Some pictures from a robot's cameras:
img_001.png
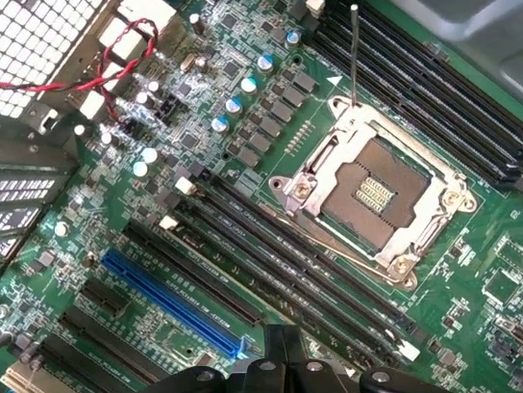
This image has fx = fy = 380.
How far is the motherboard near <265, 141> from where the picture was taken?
Approx. 20.9 cm.
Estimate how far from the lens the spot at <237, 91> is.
Approx. 21.4 cm.
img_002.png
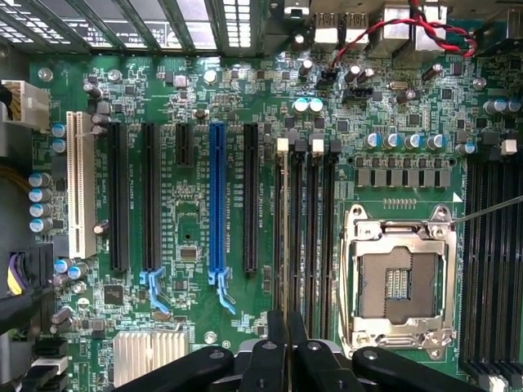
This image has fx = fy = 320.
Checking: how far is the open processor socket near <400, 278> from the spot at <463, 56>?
Approx. 14.8 cm.
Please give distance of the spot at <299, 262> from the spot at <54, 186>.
Approx. 16.2 cm.
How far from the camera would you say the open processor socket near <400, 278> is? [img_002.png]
Approx. 21.0 cm.
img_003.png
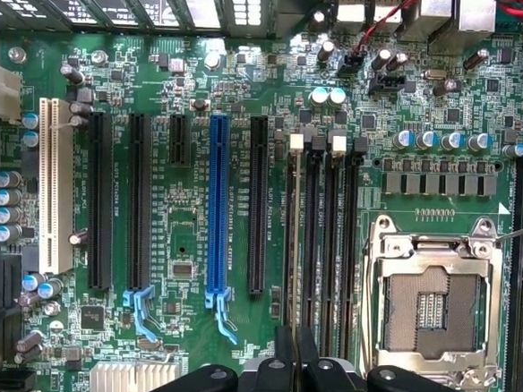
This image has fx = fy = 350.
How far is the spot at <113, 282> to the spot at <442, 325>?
Approx. 18.1 cm.
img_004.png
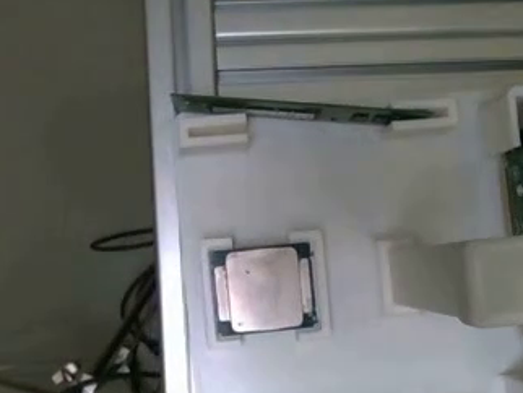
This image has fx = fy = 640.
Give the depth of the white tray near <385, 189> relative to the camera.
Approx. 34.8 cm.
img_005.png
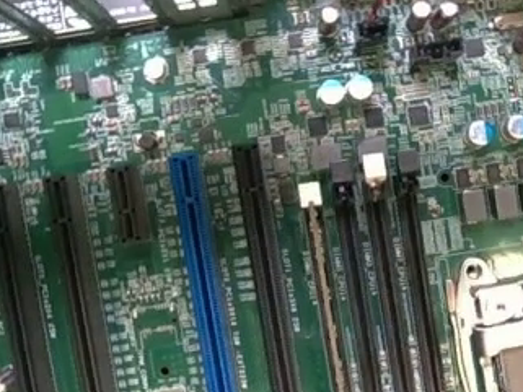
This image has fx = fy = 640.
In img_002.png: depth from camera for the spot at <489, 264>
Approx. 21.0 cm.
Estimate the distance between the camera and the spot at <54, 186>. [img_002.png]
Approx. 20.1 cm.
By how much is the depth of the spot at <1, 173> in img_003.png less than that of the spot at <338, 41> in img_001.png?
2.9 cm.
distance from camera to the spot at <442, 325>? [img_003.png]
Approx. 18.9 cm.
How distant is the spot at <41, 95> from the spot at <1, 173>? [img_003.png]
Approx. 4.5 cm.
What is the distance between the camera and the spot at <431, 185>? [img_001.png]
Approx. 21.5 cm.
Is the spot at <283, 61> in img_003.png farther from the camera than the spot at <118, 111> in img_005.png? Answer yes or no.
No.
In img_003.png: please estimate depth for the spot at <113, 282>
Approx. 18.9 cm.
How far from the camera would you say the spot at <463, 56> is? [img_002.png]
Approx. 20.3 cm.
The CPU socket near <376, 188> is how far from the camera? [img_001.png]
Approx. 21.7 cm.
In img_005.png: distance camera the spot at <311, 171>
Approx. 21.6 cm.
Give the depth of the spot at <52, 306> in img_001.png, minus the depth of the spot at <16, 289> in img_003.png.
3.3 cm.
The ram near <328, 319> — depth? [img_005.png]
Approx. 21.2 cm.
